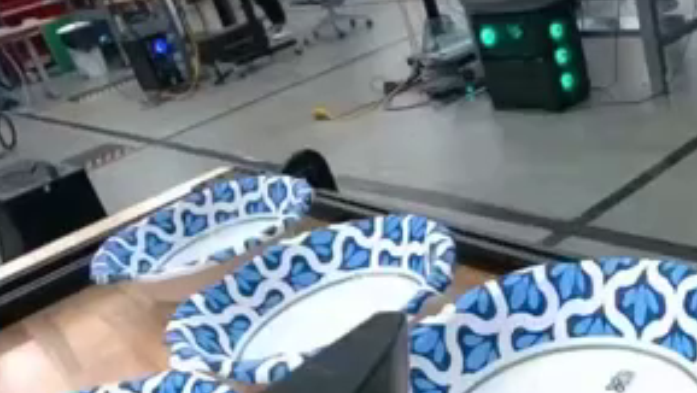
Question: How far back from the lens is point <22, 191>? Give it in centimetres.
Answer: 284.0 centimetres

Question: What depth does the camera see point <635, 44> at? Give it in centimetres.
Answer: 360.3 centimetres

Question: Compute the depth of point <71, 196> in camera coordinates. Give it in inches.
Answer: 115.6 inches

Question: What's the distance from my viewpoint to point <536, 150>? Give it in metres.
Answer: 3.063 metres

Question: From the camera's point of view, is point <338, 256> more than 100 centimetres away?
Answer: Nope

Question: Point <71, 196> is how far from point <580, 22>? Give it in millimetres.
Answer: 2212 millimetres

